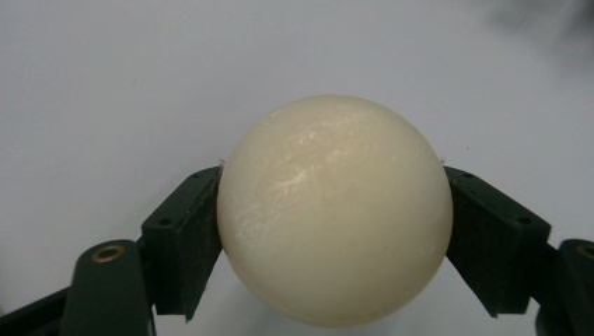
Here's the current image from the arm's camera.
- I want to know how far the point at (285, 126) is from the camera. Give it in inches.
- Roughly 3.2 inches.
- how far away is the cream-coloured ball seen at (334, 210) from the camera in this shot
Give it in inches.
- Depth: 2.8 inches.
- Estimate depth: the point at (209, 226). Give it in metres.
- I'd estimate 0.082 metres.
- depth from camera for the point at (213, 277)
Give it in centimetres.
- I'd say 15.5 centimetres.
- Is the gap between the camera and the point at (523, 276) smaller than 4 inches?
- Yep.
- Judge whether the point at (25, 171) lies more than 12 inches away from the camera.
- Nope.
